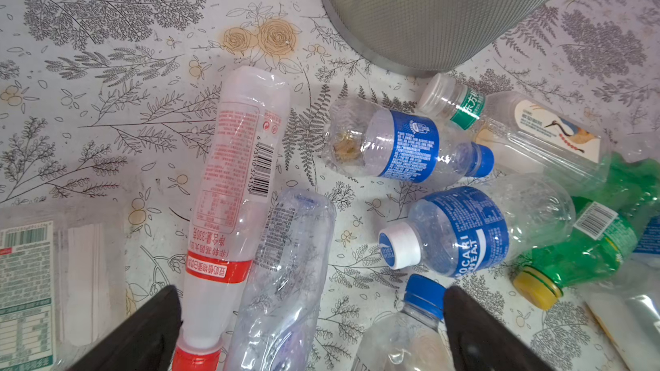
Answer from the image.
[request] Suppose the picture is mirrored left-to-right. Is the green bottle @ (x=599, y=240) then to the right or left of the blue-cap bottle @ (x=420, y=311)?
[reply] left
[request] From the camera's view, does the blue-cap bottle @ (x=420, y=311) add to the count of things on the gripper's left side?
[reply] no
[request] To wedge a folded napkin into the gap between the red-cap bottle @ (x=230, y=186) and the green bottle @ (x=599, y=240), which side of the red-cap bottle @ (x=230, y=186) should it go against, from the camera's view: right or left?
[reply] right
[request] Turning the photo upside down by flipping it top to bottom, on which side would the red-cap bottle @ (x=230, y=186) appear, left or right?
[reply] left
